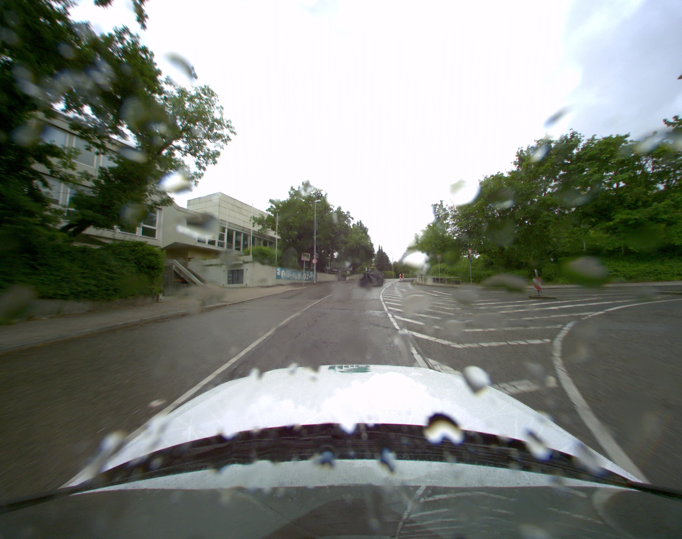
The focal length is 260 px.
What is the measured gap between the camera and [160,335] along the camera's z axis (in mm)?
6050

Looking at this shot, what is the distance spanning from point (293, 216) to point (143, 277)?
75.3 ft

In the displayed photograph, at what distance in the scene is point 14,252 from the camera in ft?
25.6

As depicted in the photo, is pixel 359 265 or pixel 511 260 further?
pixel 359 265

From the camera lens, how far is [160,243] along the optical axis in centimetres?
2289

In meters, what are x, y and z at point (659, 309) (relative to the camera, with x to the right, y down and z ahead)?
(9.43, 1.24, 7.67)

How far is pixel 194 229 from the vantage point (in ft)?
102

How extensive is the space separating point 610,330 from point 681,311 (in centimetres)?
403

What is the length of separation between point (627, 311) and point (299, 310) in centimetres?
1077

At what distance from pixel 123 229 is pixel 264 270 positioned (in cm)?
1651

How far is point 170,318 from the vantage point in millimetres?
8582

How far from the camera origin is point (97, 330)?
6.42m

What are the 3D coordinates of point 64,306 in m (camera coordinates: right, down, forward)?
(-9.01, 1.21, 8.17)

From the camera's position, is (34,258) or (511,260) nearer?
(34,258)

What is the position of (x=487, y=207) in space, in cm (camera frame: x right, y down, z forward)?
(1343, -569, 2425)

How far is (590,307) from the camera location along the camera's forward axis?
895cm

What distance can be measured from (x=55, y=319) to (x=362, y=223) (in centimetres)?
6549

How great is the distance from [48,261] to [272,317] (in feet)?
24.4

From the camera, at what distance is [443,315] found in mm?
8300

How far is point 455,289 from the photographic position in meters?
20.0

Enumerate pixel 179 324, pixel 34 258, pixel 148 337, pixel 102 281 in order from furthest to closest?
pixel 102 281
pixel 34 258
pixel 179 324
pixel 148 337

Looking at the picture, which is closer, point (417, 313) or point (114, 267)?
point (417, 313)

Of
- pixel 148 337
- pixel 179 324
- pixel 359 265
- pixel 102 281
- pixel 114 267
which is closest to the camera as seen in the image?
pixel 148 337
